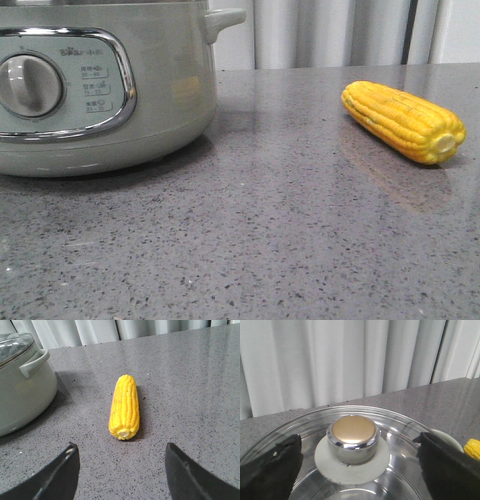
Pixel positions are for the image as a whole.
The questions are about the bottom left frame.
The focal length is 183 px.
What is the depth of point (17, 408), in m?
0.35
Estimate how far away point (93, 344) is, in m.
0.69
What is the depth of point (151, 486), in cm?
24.1
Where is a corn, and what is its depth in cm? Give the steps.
Pixel: (124, 407)
Endpoints: (111, 405), (139, 409)
Size in the image = √((139 − 111)² + (409 − 405)²) = 28 px
Physical size ≈ 4.9 cm
Depth = focal length × physical size / size in the image = 183 × 4.9 / 28 = 32.0 cm
